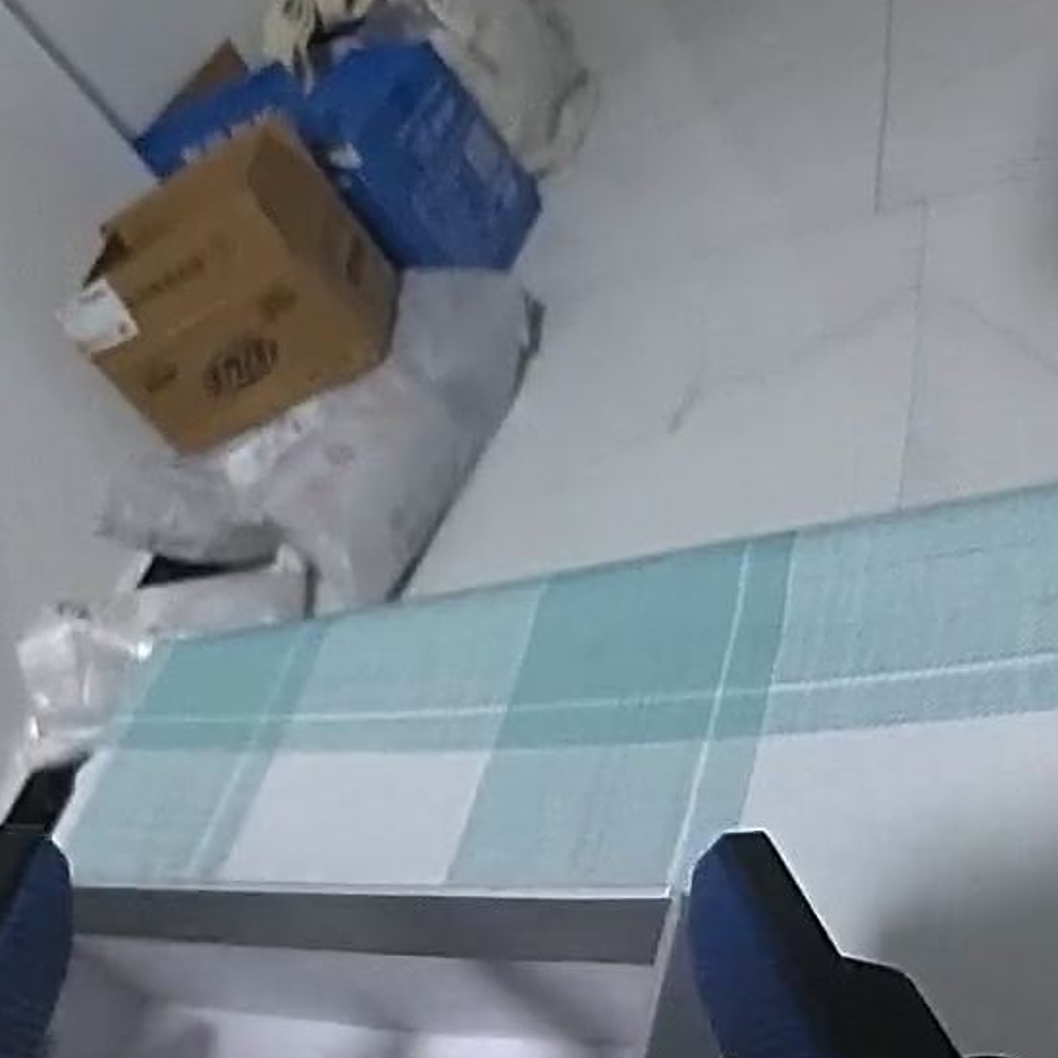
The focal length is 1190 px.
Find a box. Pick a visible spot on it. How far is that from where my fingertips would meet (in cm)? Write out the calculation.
Where the fingertips would meet: at (393, 867), depth ≈ 12.9 cm
Box: at (239, 291), depth ≈ 107.7 cm
Ahead = object depth − fingertip depth = 107.7 − 12.9 = 94.8 cm
Right of the fingertips ≈ -13.3 cm
Down from the fingertips ≈ -26.4 cm
Straight-line distance = √(ahead² + right² + down²) = √(94.8² + (-13.3)² + (-26.4)²) = 99.3 cm
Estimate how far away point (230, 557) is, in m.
1.19
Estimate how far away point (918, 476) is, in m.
0.80
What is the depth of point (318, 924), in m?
0.20
